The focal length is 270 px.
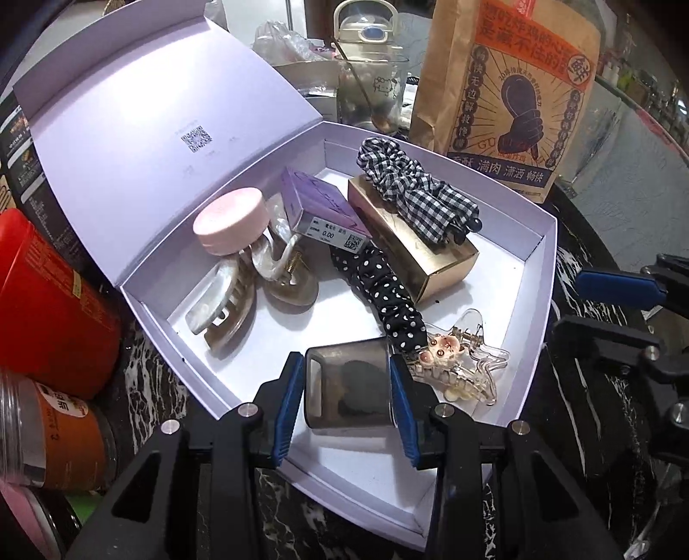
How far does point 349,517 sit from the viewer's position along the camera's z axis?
2.79 inches

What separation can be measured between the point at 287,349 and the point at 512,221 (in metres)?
0.19

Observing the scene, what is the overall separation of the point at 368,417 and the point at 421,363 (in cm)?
3.9

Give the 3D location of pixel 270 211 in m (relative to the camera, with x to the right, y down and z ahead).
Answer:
(-0.051, -0.057, 0.175)

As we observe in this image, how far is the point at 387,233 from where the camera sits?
16.5cm

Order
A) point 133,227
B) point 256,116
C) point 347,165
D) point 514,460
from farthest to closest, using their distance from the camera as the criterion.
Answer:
point 347,165 > point 256,116 > point 133,227 > point 514,460

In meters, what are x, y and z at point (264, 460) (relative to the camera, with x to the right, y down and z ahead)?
(-0.023, 0.049, 0.064)

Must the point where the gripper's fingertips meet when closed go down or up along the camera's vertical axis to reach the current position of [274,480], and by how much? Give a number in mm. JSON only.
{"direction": "down", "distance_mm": 77}

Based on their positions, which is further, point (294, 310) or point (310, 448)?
point (294, 310)

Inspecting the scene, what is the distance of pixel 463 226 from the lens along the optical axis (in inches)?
5.60

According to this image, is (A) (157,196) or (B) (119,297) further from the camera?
(B) (119,297)

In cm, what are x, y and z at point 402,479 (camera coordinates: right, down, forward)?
(3.4, 10.7, 12.1)

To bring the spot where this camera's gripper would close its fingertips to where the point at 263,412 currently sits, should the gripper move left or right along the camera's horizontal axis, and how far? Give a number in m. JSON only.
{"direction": "left", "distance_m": 0.026}

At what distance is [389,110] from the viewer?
11.54 inches

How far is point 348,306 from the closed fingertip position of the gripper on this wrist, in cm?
5.2

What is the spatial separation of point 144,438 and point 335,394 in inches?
6.05

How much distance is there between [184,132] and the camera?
0.477ft

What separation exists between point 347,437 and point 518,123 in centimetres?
27.6

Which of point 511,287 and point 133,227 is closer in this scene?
point 133,227

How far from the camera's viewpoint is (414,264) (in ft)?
0.49

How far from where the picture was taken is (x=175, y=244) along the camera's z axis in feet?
0.50

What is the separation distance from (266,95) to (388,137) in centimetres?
11.5

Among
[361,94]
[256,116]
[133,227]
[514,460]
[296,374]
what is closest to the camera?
[514,460]

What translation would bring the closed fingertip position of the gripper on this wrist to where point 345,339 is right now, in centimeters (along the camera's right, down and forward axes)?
(0.1, -0.5, 3.5)

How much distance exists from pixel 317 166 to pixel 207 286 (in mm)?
154

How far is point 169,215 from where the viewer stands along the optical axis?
5.65 inches

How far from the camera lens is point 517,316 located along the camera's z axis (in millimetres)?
154
